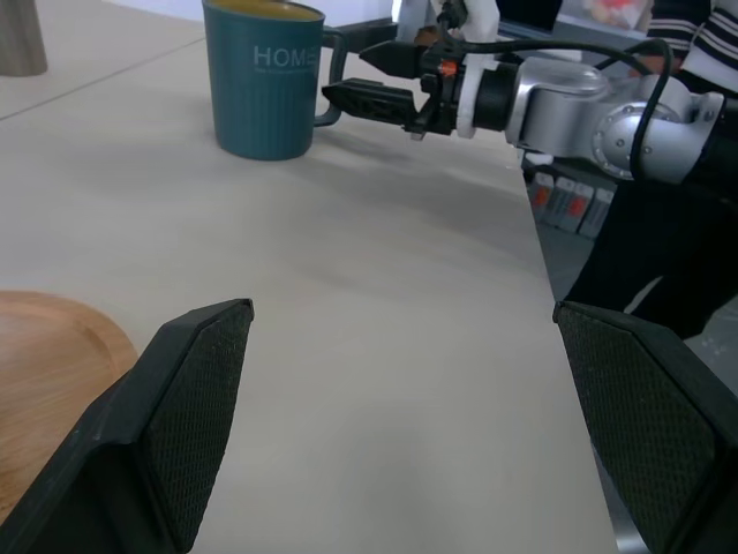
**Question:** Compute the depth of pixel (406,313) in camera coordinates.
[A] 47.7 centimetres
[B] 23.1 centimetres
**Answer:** [B] 23.1 centimetres

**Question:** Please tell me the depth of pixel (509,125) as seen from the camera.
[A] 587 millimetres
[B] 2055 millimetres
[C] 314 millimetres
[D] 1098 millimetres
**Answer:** [C] 314 millimetres

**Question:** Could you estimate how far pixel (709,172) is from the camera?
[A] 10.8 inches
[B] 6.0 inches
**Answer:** [A] 10.8 inches

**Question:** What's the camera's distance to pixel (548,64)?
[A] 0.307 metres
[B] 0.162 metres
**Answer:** [A] 0.307 metres

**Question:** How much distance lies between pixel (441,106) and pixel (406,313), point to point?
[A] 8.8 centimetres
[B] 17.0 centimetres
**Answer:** [B] 17.0 centimetres

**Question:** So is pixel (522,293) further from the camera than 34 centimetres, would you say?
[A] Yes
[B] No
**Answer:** [B] No

